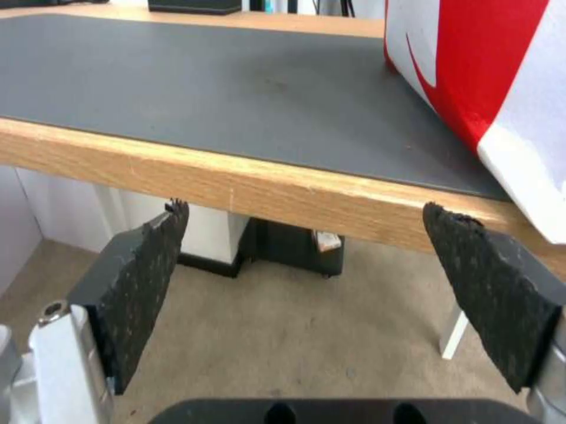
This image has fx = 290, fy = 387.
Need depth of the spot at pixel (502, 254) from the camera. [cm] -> 8.8 cm
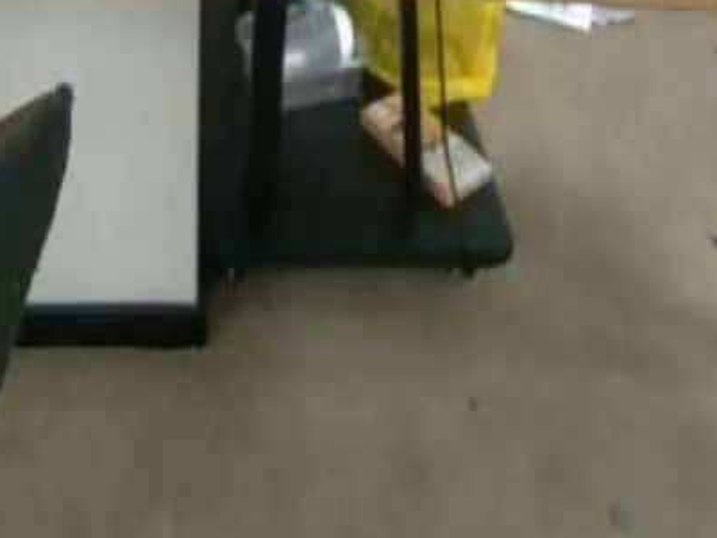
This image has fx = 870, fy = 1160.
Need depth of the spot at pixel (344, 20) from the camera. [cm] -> 136.9 cm
